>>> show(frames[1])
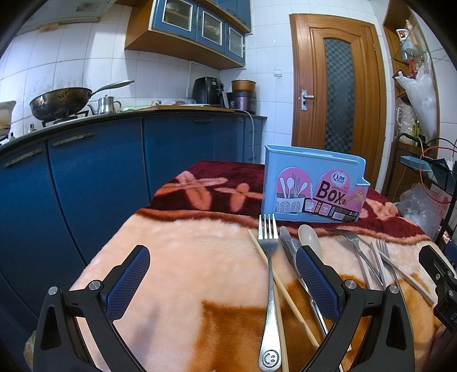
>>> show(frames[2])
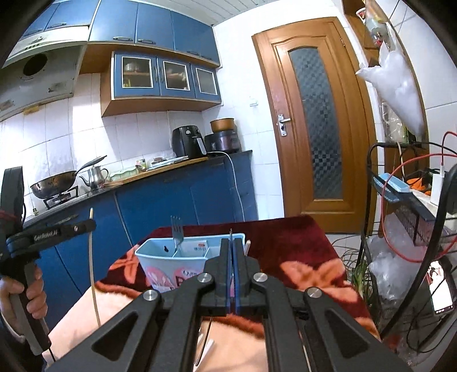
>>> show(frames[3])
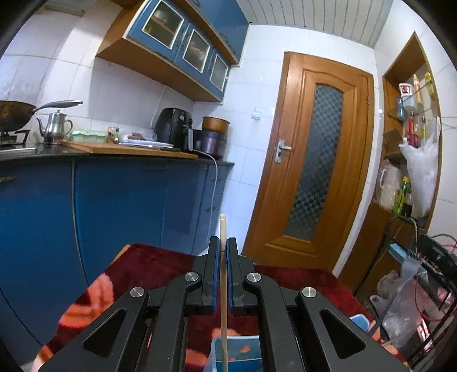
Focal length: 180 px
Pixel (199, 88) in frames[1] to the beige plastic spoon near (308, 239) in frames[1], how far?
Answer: 1298 mm.
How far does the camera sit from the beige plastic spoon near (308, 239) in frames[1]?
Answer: 195 mm.
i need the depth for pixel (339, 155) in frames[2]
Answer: 1134 mm.
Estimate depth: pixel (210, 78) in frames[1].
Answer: 1095 mm.
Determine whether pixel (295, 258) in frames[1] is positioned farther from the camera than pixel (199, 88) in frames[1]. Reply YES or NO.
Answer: NO.
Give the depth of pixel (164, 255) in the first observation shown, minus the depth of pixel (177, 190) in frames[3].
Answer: -723 mm.
